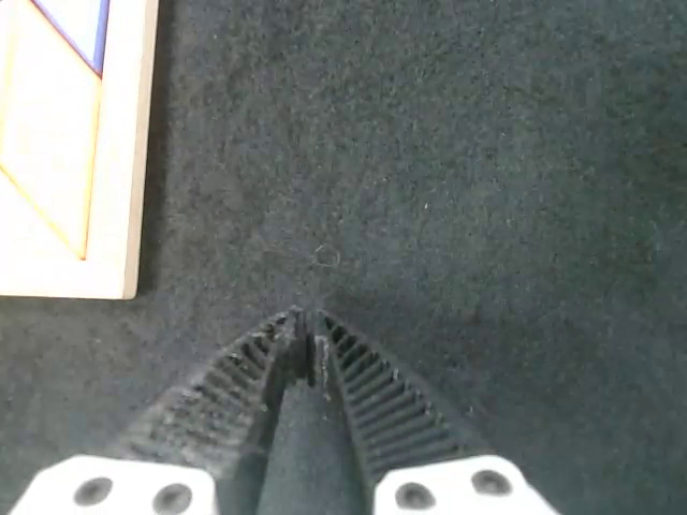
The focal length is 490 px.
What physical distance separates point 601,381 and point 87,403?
0.139 meters

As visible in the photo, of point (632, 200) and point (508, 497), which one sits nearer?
point (508, 497)

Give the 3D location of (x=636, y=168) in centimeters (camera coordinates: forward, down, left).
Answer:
(13.6, -2.3, -8.3)

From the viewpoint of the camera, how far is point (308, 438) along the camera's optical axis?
0.430 feet

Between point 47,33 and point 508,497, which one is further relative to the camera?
point 47,33

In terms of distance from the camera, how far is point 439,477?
0.075 meters

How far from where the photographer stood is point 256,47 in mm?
139

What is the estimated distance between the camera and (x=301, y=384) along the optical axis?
13.0cm

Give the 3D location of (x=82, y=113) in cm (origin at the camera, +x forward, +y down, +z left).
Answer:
(13.5, -3.8, 7.0)

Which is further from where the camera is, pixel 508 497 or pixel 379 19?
pixel 379 19

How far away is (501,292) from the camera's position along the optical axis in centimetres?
13.4

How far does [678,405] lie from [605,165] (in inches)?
2.67

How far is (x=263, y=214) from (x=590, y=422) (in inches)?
4.14

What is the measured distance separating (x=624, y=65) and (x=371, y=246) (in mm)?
88

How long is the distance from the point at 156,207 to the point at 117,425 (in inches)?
2.37

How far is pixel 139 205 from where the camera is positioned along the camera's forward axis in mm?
137

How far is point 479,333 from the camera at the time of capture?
0.437 feet

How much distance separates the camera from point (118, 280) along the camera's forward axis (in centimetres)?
13.3

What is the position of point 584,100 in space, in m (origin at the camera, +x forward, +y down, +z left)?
(0.137, -0.042, -0.069)

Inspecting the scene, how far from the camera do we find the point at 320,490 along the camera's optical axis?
0.130 metres

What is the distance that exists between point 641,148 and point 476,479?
0.108 meters
